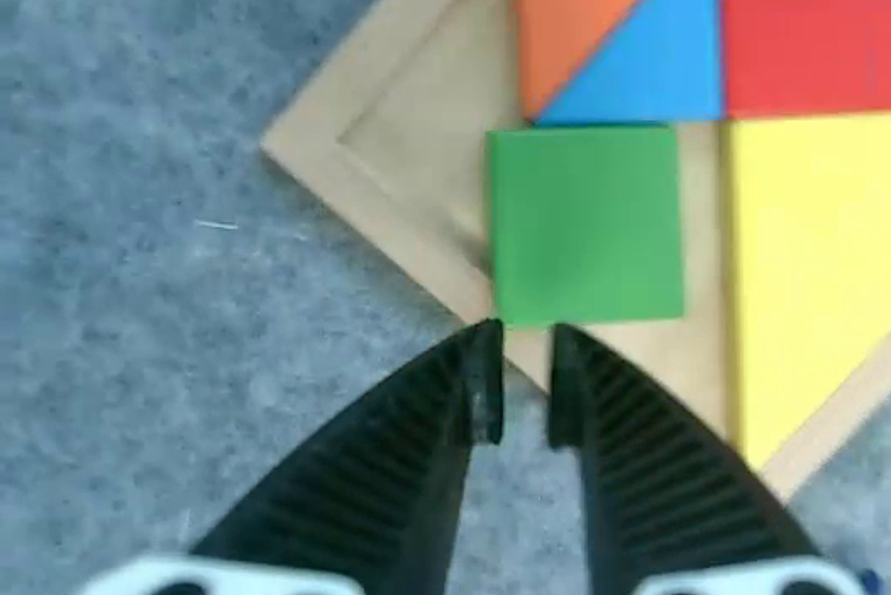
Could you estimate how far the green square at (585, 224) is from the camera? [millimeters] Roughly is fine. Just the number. 142
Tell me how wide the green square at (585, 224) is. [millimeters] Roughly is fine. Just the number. 35
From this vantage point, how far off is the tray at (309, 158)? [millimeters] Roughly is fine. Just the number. 141
